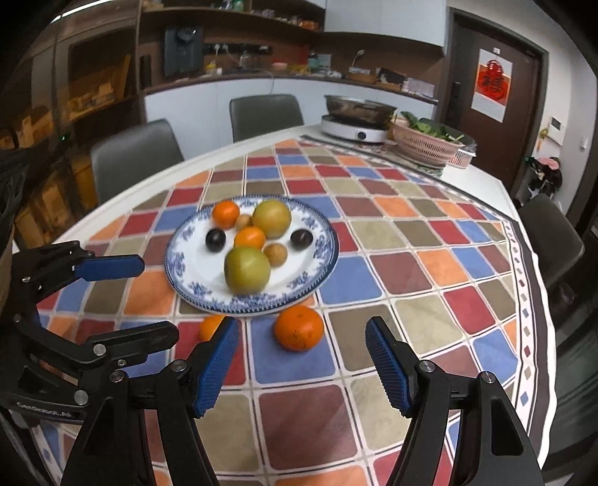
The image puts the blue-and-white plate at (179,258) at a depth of 0.25 m.
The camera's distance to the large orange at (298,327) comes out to 0.18 m.
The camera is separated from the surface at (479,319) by 0.22 m.
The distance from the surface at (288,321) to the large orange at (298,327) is 0.01 m.
